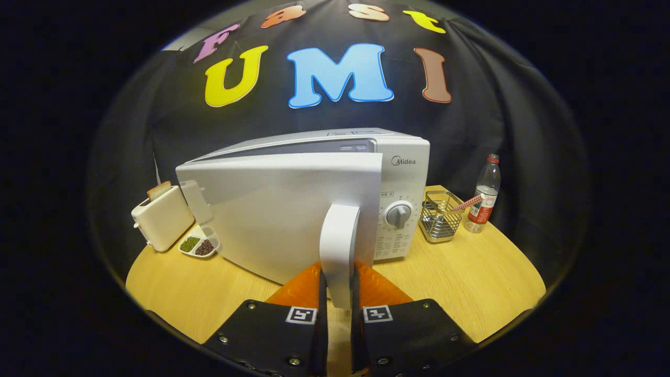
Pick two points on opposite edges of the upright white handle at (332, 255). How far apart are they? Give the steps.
Real size ≈ 2.3 cm
Endpoints: (319, 255), (354, 257)
Apparent size = √((354 - 319)² + (257 - 255)²) = 35 px
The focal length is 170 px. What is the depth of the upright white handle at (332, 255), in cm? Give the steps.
Depth = focal length × real size / apparent size = 170 × 2.3 / 35 = 11.2 cm
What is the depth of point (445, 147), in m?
0.532
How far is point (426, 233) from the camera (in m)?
0.339
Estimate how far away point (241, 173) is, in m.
0.131
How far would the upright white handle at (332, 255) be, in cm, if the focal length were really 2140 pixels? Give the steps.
Depth = focal length × real size / apparent size = 2140 × 2.3 / 35 = 140.6 cm
